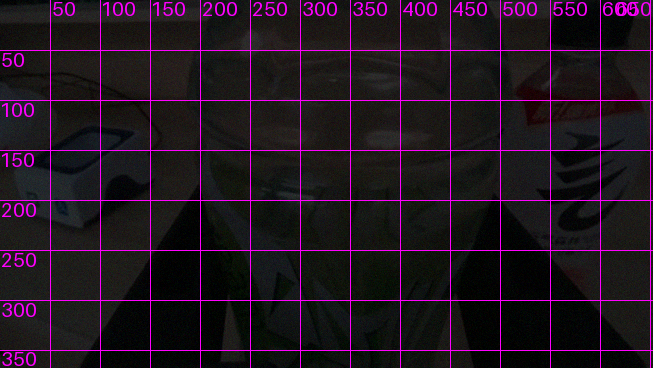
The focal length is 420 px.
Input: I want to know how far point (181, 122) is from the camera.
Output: 26.9in
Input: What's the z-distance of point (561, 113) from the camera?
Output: 6.6in
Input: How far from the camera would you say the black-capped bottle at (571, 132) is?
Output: 6.5in
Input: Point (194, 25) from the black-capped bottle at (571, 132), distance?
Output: 26.9in
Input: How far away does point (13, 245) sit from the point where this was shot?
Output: 16.3in
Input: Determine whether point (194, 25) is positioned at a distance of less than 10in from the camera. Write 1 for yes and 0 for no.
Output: 0
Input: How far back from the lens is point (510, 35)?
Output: 21.0in
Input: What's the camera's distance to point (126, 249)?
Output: 15.8in
